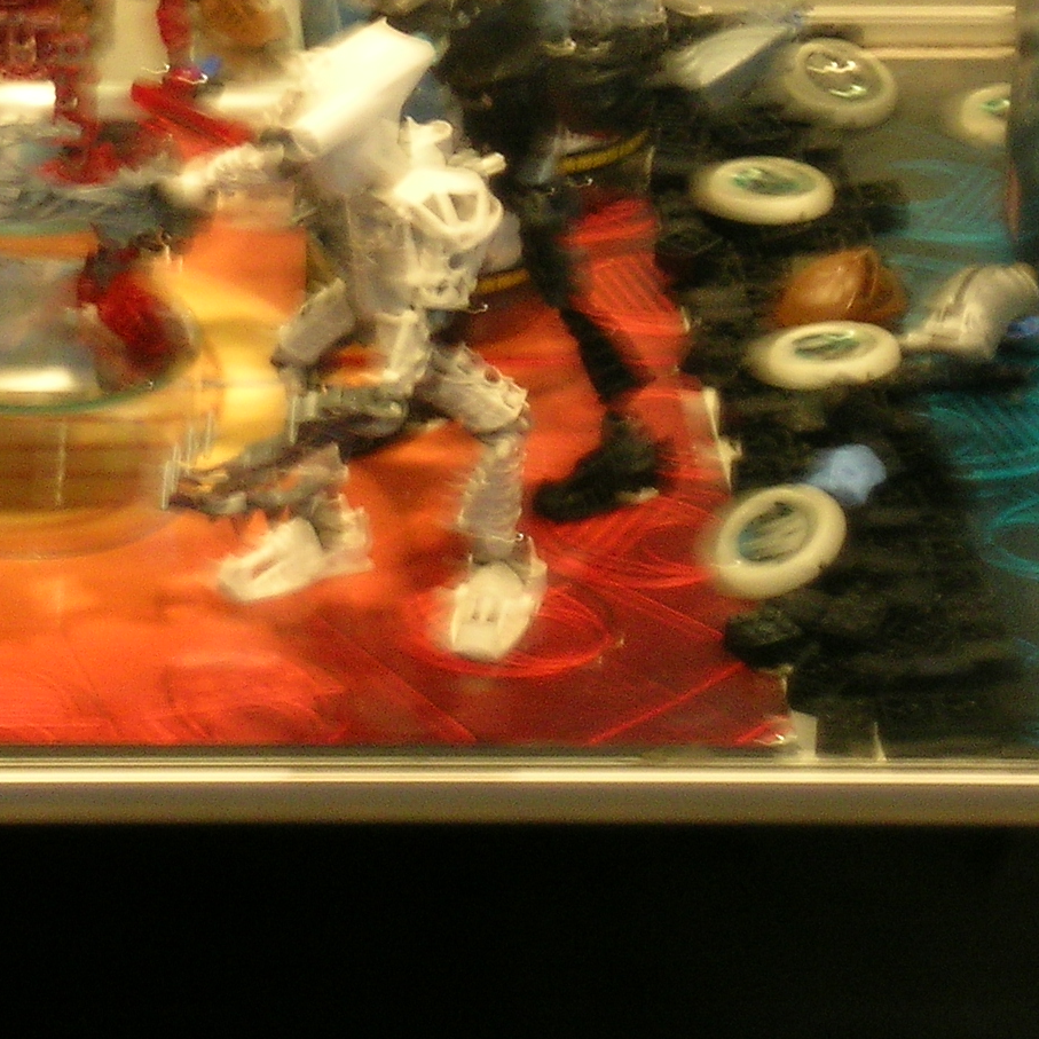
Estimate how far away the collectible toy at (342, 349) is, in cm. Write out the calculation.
Edges: (386, 21), (446, 649)
True size ≈ 18.4 cm
Size in the image = sqrt((446 - 386)^2 + (649 - 21)^2) = 631 px
Focal length ≈ 6420 px
Distance from the camera = focal length * true size / size in the image = 6420 * 18.4 / 631 = 187.2 cm
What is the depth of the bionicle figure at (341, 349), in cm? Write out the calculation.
Edges: (385, 21), (446, 648)
True size ≈ 18.4 cm
Size in the image = sqrt((446 - 385)^2 + (648 - 21)^2) = 630 px
Distance from the camera = focal length * true size / size in the image = 6420 * 18.4 / 630 = 187.5 cm
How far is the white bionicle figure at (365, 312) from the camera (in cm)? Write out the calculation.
Edges: (388, 23), (446, 651)
True size ≈ 18.4 cm
Size in the image = sqrt((446 - 388)^2 + (651 - 23)^2) = 631 px
Distance from the camera = focal length * true size / size in the image = 6420 * 18.4 / 631 = 187.2 cm
